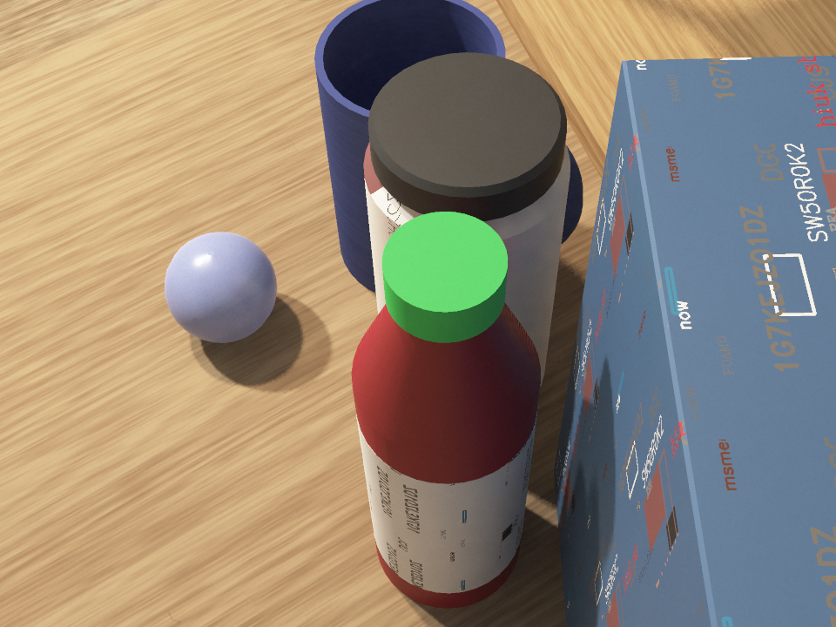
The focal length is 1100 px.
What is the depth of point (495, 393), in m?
0.282
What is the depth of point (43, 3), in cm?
183.3
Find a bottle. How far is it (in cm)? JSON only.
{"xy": [446, 413], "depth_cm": 28.1}
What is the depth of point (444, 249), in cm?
26.4
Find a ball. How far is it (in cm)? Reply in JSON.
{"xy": [220, 287], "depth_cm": 41.6}
